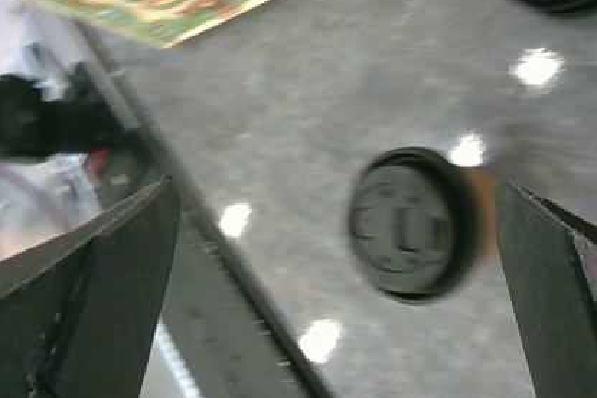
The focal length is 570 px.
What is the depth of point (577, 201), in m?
0.36
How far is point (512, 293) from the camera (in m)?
0.14
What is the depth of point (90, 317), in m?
0.10
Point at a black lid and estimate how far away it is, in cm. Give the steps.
Position in the image: (413, 232)
Opposite edges: (407, 149), (418, 302)
Size in the image = √((418 - 407)² + (302 - 149)²) = 153 px
Physical size ≈ 8.5 cm
Depth = focal length · physical size / size in the image = 570 · 8.5 / 153 = 31.7 cm
